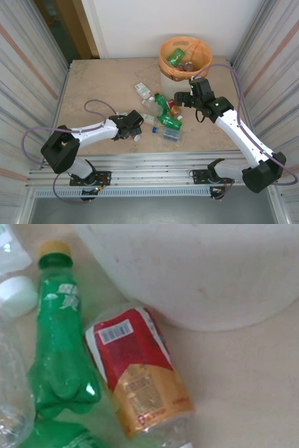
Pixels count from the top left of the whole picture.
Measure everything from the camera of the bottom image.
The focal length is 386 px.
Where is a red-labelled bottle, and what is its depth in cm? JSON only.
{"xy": [139, 377], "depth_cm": 28.2}
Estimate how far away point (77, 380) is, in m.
0.286
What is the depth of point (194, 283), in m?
0.235
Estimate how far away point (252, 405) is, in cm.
31.8
